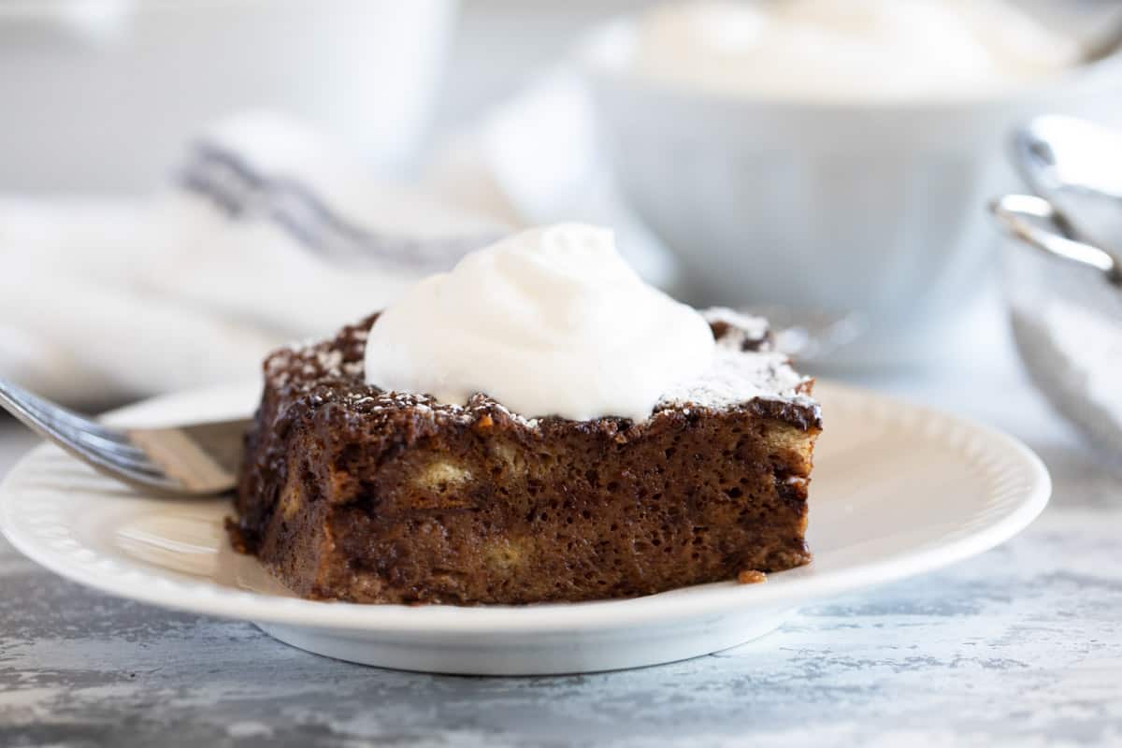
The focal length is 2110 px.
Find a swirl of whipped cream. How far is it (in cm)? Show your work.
Position in the image: (540, 332)
Edges: (372, 329), (709, 332)
Apparent span = sqrt((709 - 372)^2 + (332 - 329)^2) = 337 px
Real span: about 5.9 cm
Distance from the camera = focal length * real span / apparent span = 2110 * 5.9 / 337 = 36.9 cm
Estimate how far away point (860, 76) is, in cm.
51.4
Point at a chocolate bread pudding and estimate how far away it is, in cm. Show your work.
Position in the image: (526, 481)
Edges: (239, 490), (809, 472)
Apparent span = sqrt((809 - 239)^2 + (490 - 472)^2) = 570 px
Real span: about 9.9 cm
Distance from the camera = focal length * real span / apparent span = 2110 * 9.9 / 570 = 36.6 cm
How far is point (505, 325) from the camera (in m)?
0.37
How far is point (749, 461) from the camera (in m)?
0.37
